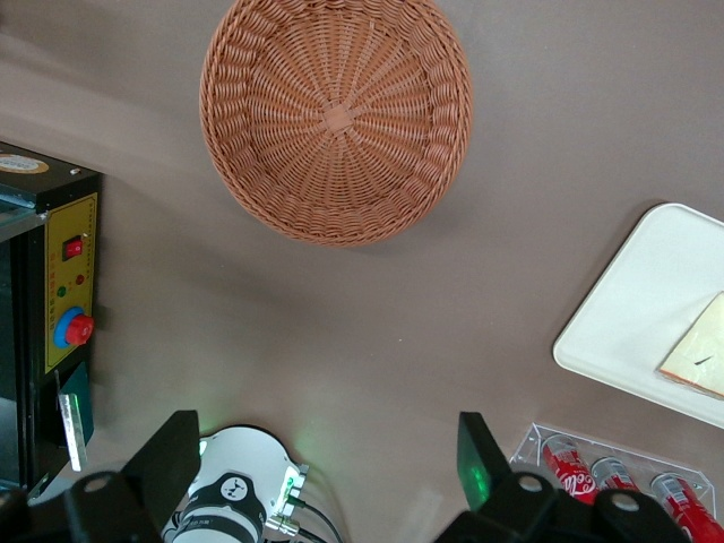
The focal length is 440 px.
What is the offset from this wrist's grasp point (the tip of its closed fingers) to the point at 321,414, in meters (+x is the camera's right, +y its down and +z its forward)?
(-0.058, 0.171, 0.551)

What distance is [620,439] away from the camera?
0.702 metres

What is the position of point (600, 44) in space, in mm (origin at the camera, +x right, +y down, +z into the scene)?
(257, -255, 477)

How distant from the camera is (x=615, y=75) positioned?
488 millimetres

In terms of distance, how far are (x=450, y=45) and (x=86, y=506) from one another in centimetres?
46.4

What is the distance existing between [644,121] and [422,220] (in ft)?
0.916

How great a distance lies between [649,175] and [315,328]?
1.575 ft

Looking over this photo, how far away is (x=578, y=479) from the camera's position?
0.631 m

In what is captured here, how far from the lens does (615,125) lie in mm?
510

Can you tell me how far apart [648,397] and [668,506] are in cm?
17.3

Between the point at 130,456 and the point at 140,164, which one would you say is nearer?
the point at 140,164

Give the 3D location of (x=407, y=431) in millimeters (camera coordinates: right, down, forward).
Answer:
(70, 253, 719)

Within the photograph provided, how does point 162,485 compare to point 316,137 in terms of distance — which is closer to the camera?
point 162,485

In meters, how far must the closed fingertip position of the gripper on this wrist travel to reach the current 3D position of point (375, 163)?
0.413

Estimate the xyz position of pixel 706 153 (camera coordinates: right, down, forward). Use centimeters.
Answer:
(40.4, -14.7, 51.7)

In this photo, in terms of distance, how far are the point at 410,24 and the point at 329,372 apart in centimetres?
47.9

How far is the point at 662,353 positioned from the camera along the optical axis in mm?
630

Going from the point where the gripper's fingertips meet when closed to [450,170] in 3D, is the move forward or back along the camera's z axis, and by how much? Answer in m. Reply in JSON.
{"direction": "forward", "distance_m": 0.326}

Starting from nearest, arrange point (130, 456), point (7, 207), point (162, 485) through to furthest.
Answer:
point (162, 485), point (7, 207), point (130, 456)

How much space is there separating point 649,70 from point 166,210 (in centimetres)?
60.7

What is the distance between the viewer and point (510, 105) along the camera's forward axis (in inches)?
19.97

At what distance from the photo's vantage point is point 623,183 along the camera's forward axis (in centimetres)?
53.7

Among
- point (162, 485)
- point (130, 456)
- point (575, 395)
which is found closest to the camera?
point (162, 485)

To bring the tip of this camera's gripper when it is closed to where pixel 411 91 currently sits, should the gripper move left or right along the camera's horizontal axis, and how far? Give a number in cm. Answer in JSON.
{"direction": "right", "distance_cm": 6.4}

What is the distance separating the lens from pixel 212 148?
0.487 m

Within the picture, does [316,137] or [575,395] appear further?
[575,395]

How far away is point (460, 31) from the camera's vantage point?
479mm
